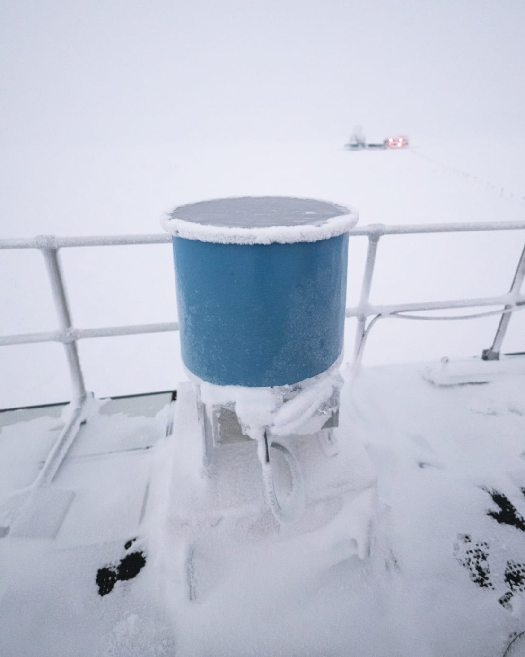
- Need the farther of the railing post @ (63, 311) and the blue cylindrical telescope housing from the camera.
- The railing post
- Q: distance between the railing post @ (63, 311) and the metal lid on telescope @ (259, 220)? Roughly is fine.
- 131 cm
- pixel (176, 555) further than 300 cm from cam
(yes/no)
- No
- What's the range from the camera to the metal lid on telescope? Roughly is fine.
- 147 cm
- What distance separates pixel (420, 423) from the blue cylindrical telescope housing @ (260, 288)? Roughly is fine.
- 150 cm
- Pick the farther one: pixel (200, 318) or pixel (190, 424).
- Pixel (190, 424)
